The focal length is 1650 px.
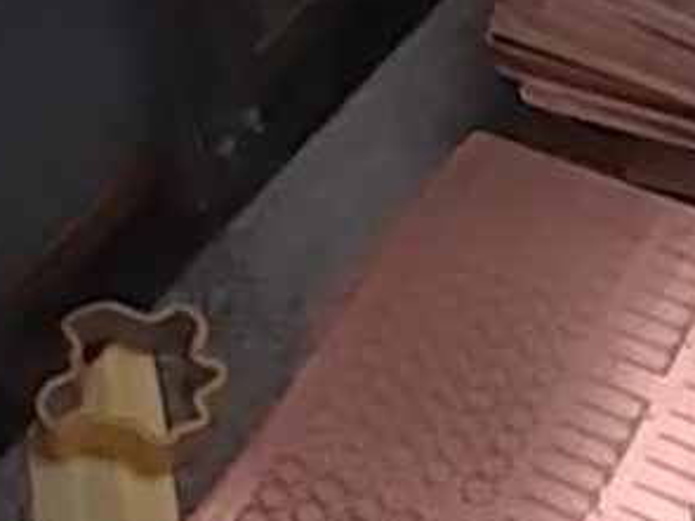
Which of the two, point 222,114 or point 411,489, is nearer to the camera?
point 411,489

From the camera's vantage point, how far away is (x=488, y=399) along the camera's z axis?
57.4cm

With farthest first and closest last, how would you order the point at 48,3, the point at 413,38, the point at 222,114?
the point at 413,38
the point at 222,114
the point at 48,3

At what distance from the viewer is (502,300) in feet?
1.977

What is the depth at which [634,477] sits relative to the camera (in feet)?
1.817

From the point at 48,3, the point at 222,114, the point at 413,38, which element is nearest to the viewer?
the point at 48,3

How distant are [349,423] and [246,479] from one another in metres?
0.042

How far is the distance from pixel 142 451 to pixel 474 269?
149 mm

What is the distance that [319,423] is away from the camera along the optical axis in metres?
0.571

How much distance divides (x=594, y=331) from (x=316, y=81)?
0.763 ft

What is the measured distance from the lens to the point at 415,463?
1.841ft

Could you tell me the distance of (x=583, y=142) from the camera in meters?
0.693

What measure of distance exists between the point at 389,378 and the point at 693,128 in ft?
0.576

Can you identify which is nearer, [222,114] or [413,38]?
[222,114]

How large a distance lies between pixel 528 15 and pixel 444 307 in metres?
0.142

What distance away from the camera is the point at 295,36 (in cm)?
73.8

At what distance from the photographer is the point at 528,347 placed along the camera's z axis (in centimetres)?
58.8

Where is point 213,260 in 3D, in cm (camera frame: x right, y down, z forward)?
(-6.2, 0.0, 76.3)

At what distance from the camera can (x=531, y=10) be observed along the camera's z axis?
0.679 metres

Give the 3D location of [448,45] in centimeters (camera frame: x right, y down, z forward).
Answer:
(4.8, -10.2, 79.3)

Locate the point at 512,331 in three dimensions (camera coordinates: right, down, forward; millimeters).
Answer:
(58, 25, 592)

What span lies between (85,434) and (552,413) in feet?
0.636
